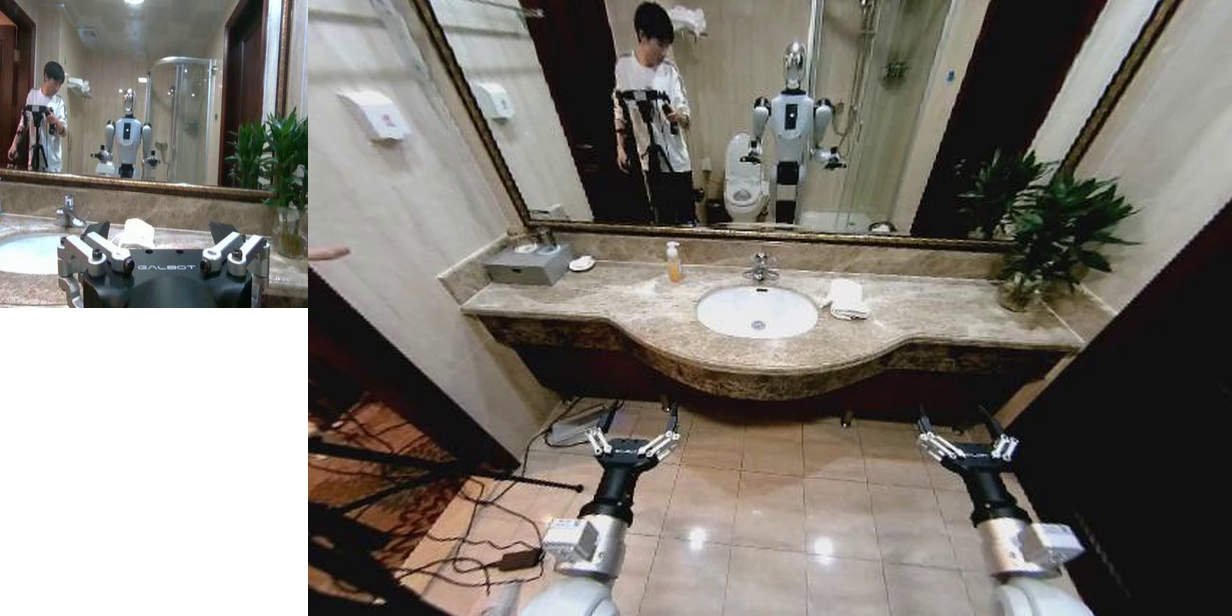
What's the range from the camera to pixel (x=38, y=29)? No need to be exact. 8 feet.
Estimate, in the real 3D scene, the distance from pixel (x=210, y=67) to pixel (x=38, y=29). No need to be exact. 7 feet.
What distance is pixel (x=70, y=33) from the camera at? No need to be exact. 9 feet.
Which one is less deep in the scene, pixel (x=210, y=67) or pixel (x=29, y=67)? Pixel (x=29, y=67).
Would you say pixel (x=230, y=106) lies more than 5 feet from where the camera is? Yep.
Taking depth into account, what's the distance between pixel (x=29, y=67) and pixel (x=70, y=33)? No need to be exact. 2 feet.
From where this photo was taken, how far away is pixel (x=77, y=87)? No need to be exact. 9 feet.
